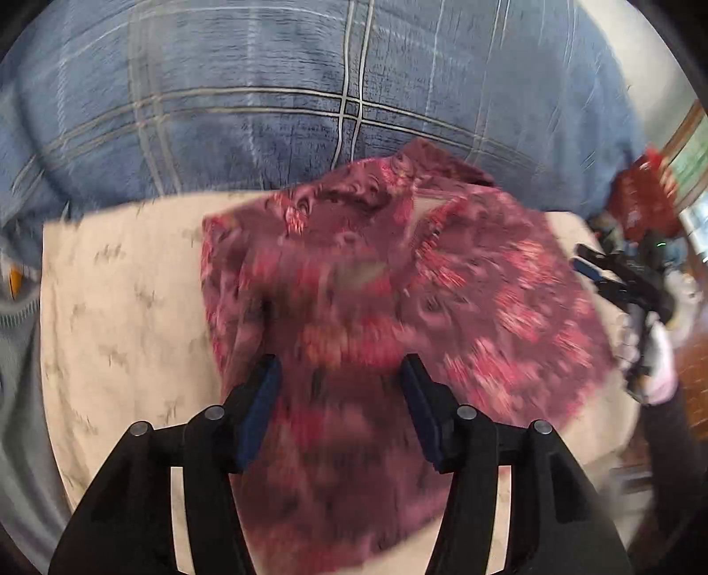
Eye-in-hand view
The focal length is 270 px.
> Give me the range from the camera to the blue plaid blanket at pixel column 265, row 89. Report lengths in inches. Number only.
6.7
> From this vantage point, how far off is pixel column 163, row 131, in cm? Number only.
16.0
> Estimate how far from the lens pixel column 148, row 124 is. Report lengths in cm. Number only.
14.9
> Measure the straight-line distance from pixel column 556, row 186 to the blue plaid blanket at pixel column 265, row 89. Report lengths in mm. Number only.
529
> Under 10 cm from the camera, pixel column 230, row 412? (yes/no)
Yes
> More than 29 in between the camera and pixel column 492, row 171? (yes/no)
No
